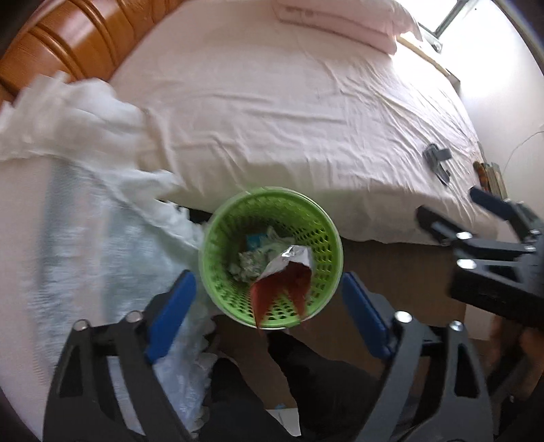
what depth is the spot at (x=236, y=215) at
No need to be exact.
0.45 m
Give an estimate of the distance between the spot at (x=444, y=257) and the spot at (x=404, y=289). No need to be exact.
0.47 m
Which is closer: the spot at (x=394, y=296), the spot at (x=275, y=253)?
the spot at (x=275, y=253)
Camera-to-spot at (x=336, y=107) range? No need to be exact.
0.52 m
